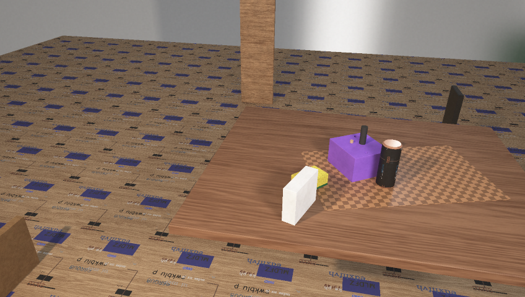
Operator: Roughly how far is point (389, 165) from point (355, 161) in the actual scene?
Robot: 9.2 centimetres.
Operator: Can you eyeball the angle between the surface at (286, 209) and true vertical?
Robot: 0°.
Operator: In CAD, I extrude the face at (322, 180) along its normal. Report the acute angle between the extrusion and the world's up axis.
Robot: 90°.
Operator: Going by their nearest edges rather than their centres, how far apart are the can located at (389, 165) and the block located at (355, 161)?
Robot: 1.6 centimetres.
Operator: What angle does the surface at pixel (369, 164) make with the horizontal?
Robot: 90°.
